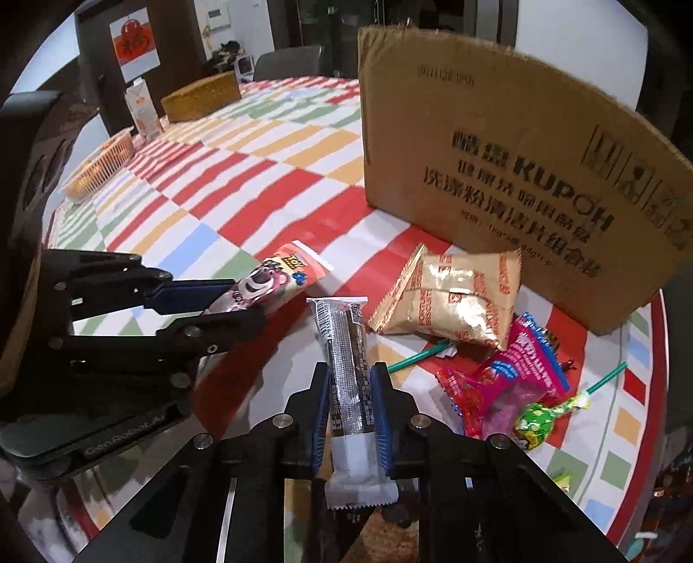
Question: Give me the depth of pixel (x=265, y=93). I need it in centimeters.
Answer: 52.6 centimeters

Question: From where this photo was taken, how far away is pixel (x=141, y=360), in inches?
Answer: 2.8 inches

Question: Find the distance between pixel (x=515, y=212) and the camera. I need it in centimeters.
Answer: 13.3 centimeters

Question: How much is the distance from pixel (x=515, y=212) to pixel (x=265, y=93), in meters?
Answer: 0.706 meters

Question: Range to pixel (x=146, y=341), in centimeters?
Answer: 7.7 centimeters

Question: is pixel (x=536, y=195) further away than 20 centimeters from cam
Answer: No

